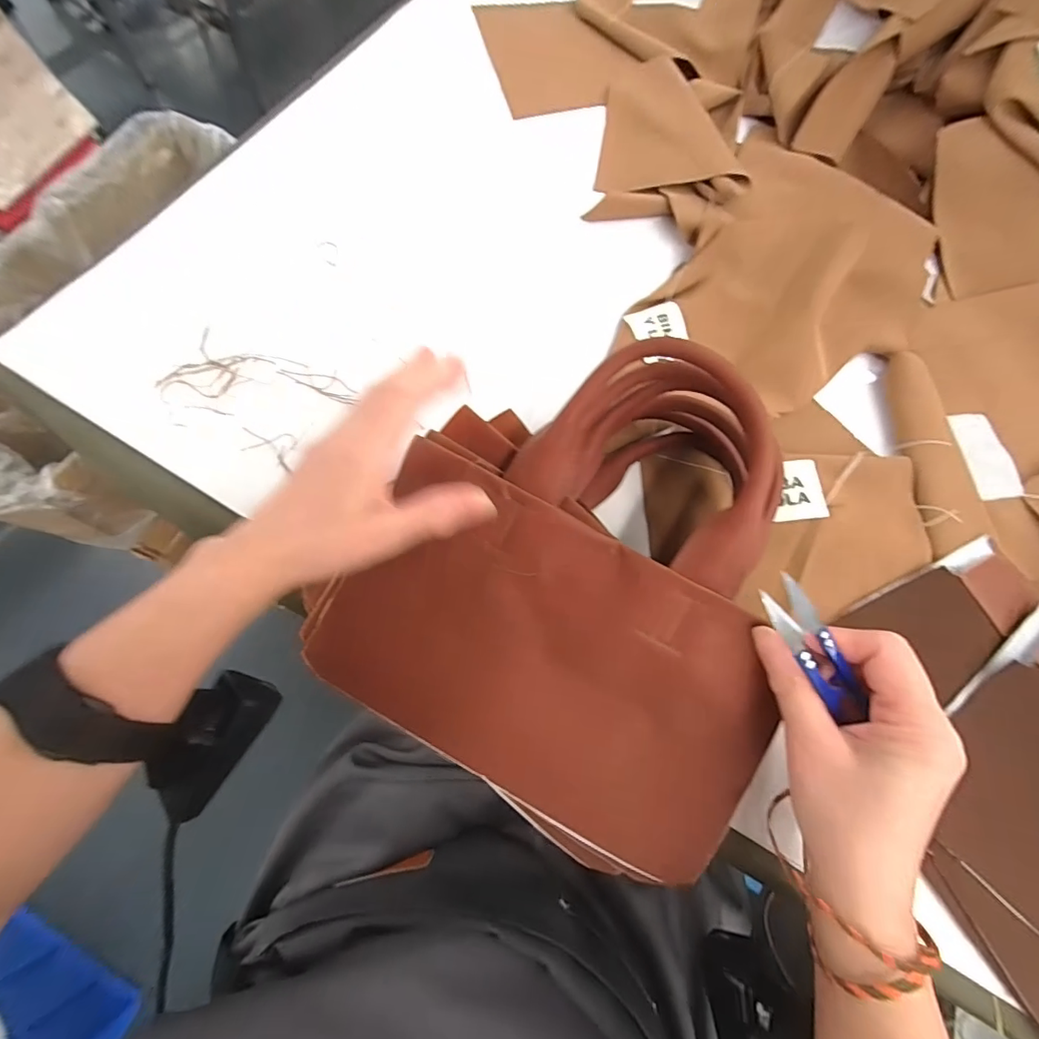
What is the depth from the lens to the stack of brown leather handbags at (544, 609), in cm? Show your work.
Edge pixels: (657, 337), (661, 885)
Actual size across the line of sight ≈ 30.3 cm
Size in pixels = √((661 - 657)² + (885 - 337)²) = 548 px
Focal length ≈ 480 px
Distance = focal length × actual size / size in pixels = 480 × 30.3 / 548 = 26.5 cm
